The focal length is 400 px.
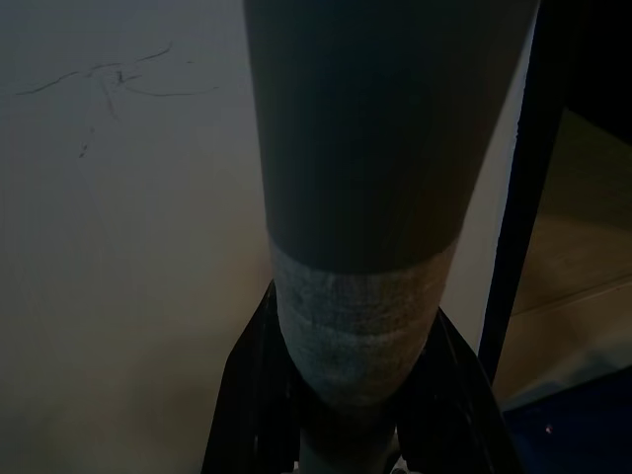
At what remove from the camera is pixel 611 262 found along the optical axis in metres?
0.881

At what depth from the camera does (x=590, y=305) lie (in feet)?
2.797

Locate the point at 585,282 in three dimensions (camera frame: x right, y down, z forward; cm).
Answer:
(60.2, 11.4, 91.1)

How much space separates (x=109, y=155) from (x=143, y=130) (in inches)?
1.12

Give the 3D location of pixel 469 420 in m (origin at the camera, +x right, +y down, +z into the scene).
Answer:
(0.023, 0.029, 0.062)

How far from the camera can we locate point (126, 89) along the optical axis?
0.761 feet

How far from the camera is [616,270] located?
89.5 cm

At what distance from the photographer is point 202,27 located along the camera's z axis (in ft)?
0.722

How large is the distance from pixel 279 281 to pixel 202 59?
209 millimetres

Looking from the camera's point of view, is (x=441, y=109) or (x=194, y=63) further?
(x=194, y=63)

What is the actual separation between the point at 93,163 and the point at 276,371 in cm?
23.9

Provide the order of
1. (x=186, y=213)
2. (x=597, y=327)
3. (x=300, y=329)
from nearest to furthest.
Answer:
1. (x=300, y=329)
2. (x=186, y=213)
3. (x=597, y=327)

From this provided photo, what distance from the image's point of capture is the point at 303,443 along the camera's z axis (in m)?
0.079

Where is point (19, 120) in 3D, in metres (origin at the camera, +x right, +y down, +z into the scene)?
(-0.171, -0.063, 0.226)

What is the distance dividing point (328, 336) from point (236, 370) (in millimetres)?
21

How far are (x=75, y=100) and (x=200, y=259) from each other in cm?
14.1

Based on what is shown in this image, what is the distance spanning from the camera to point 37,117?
0.747 feet

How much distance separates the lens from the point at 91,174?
0.256 m

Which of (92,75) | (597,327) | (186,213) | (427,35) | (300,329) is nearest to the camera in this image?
(427,35)

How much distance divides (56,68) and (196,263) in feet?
0.528

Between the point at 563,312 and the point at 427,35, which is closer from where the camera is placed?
the point at 427,35

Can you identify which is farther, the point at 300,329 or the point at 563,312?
the point at 563,312

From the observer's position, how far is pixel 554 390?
781 mm
